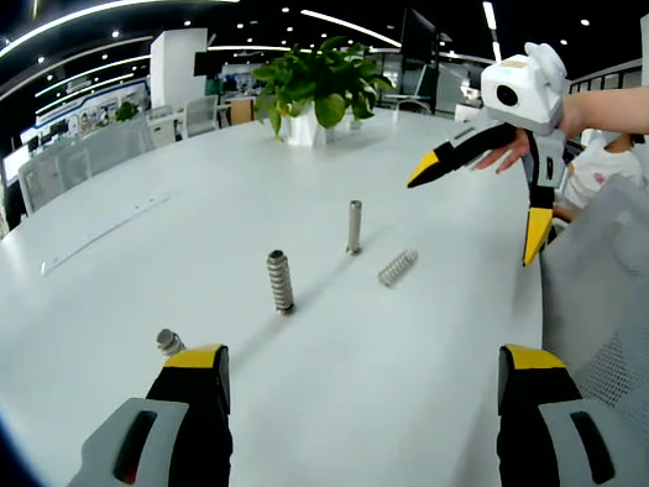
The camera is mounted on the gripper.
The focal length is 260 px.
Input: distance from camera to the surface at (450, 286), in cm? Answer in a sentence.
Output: In this image, the depth of the surface at (450, 286) is roughly 23.3 cm.
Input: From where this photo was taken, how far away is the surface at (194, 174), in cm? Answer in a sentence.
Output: The surface at (194, 174) sits 53.1 cm from the camera.
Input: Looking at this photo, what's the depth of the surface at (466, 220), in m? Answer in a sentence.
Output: The surface at (466, 220) is at a depth of 0.340 m.
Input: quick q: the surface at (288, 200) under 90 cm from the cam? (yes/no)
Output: Yes.
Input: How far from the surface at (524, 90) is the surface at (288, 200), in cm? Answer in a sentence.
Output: From the surface at (288, 200) to the surface at (524, 90) it is 34.0 cm.
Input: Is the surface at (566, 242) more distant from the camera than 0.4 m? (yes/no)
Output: No.
